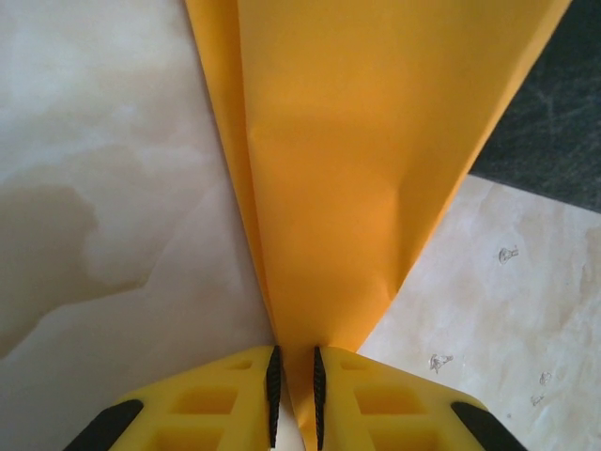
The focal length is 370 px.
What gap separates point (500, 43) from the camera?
6.2 centimetres

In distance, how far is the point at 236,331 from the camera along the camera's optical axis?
90 mm

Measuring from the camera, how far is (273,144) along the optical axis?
77 mm

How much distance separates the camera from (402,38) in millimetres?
64

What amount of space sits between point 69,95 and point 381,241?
7.2 centimetres

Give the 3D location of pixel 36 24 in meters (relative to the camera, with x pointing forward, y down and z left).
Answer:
(0.066, -0.037, 0.046)

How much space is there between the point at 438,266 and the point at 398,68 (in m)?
0.080

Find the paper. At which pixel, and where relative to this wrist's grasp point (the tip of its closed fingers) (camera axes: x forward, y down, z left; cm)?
(357, 169), offset (-1.4, -4.7, -1.3)

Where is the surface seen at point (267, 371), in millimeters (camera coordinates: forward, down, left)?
(76, 30, 6)

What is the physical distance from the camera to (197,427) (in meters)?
0.058

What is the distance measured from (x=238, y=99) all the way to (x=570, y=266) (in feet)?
0.606

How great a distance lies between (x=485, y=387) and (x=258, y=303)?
11.2cm

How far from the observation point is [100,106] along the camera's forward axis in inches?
2.83

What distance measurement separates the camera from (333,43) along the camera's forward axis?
2.70 inches

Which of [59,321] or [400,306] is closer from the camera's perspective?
[59,321]

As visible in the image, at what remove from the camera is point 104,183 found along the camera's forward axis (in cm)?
7.3

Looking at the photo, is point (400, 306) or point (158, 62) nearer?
point (158, 62)
